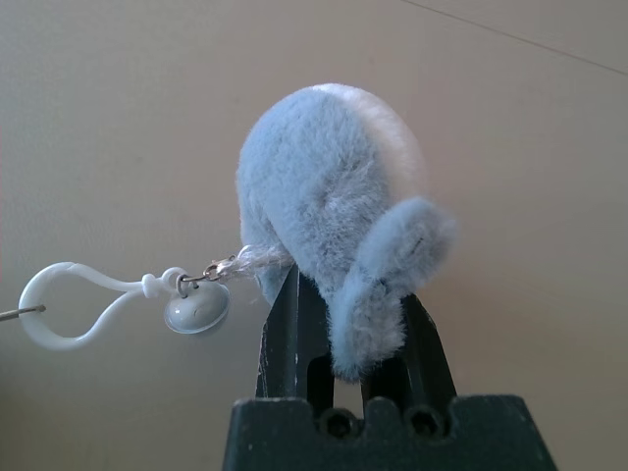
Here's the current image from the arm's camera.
Where in the image can you see a grey-blue plush charm? Write 'NOT_FOUND' for anything that's not in the picture.
(x=333, y=186)
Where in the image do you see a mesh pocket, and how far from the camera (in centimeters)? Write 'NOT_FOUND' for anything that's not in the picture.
NOT_FOUND
Find a small bell. Give the pixel, then the depth in centimeters. Write 'NOT_FOUND' for anything that's not in the picture.
(x=196, y=308), 14 centimetres
Please tell me the depth of point (x=273, y=191) as seen from the camera. (in centimeters) Just the number.
10
